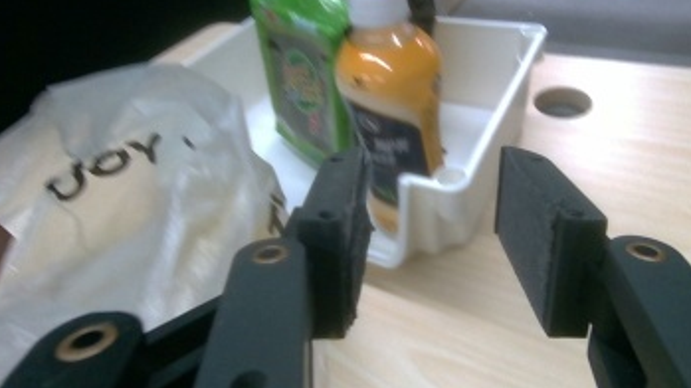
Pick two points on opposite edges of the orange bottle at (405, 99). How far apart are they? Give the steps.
Physical size ≈ 5.0 cm
Endpoints: (348, 101), (439, 99)
Size in the image = √((439 − 348)² + (101 − 99)²) = 91 px
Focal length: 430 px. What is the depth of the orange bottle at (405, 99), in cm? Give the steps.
Distance = focal length × physical size / size in the image = 430 × 5.0 / 91 = 23.6 cm
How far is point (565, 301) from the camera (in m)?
0.075
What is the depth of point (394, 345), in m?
0.246
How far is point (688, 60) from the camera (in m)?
1.489
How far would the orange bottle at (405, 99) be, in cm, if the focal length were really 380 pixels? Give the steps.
Distance = focal length × physical size / size in the image = 380 × 5.0 / 91 = 20.9 cm
